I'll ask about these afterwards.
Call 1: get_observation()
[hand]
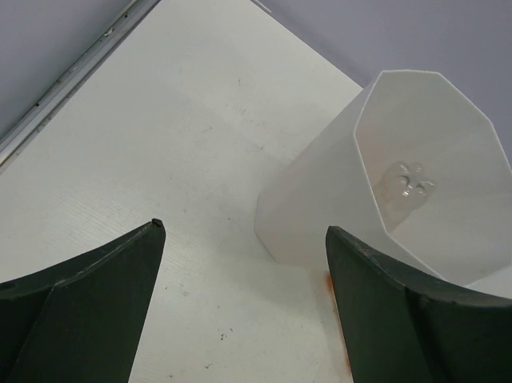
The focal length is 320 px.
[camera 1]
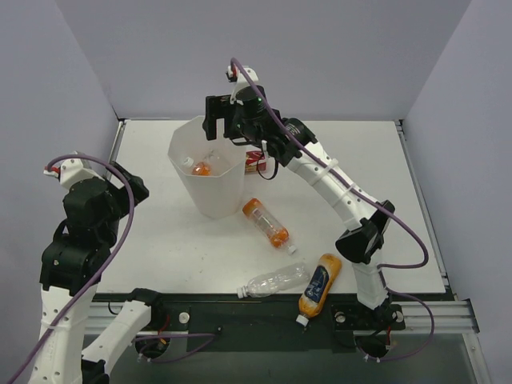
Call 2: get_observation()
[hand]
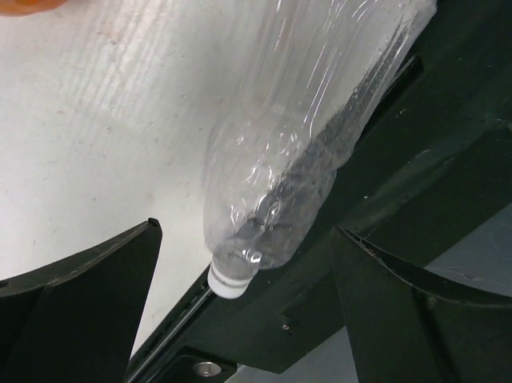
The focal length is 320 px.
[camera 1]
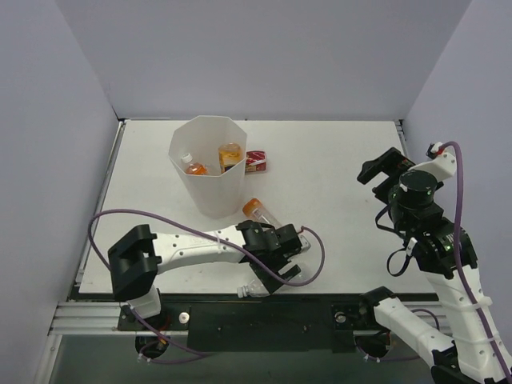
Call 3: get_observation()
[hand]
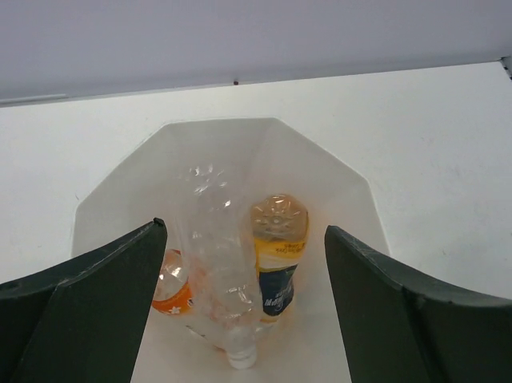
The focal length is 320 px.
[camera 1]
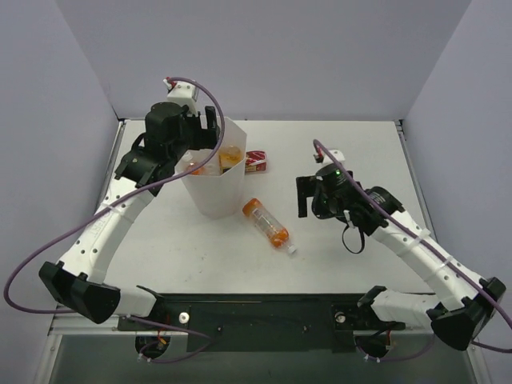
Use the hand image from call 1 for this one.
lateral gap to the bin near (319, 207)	69mm to the right
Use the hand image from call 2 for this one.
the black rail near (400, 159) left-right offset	99mm to the right
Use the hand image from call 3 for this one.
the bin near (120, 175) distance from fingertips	122mm
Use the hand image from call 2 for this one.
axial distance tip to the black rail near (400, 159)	66mm
